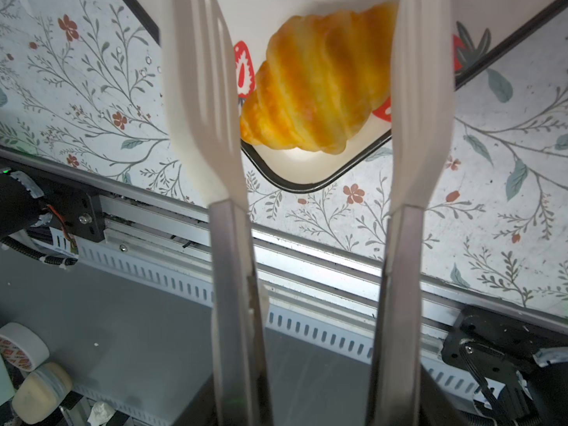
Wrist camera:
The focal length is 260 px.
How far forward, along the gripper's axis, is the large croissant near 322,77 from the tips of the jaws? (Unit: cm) 10.4 centimetres from the fingertips.
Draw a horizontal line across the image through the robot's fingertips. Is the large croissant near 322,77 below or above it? In the image, the large croissant near 322,77 is above the robot's fingertips.
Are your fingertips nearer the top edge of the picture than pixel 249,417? Yes.
